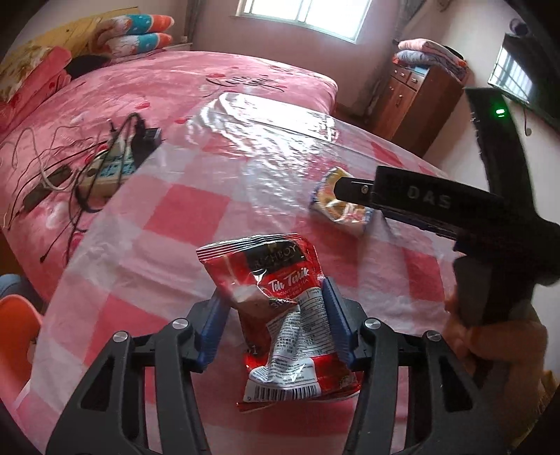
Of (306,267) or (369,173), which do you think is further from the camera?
(369,173)

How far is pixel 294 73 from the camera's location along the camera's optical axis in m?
1.012

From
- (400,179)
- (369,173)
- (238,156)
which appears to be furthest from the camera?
(369,173)

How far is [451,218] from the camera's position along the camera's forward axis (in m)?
0.073

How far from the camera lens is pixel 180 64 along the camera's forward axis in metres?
0.816

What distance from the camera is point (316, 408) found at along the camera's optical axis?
3.68 inches

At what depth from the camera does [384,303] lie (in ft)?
0.487

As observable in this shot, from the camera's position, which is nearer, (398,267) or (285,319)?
(285,319)

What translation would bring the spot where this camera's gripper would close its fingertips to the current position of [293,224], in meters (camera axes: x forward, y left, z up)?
(0.047, -0.014, 0.038)

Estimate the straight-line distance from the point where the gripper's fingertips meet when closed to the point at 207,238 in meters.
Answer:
0.061

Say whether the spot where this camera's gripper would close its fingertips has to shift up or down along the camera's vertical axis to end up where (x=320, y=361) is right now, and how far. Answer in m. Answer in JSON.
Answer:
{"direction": "down", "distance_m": 0.027}

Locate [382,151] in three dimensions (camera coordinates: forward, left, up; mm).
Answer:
(323, -184, 134)

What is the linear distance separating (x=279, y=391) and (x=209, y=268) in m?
0.068

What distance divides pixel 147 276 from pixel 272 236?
88mm

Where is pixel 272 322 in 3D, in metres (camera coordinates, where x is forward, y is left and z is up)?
(0.100, 0.002, -0.047)

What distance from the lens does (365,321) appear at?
7.5 cm

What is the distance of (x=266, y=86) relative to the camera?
677mm

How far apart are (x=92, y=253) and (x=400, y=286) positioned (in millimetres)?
254

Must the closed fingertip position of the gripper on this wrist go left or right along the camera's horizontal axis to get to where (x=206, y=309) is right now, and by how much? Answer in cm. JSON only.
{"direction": "left", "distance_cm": 3.1}

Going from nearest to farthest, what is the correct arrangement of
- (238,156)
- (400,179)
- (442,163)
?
(400,179) → (238,156) → (442,163)

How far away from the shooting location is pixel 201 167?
7.73 inches

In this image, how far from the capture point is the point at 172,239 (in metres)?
0.143

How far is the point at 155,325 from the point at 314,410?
0.109 m

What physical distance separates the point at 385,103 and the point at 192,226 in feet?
6.900

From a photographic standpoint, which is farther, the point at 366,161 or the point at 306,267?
the point at 366,161

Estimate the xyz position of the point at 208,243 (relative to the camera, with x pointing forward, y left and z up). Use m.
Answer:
(0.149, 0.049, -0.011)
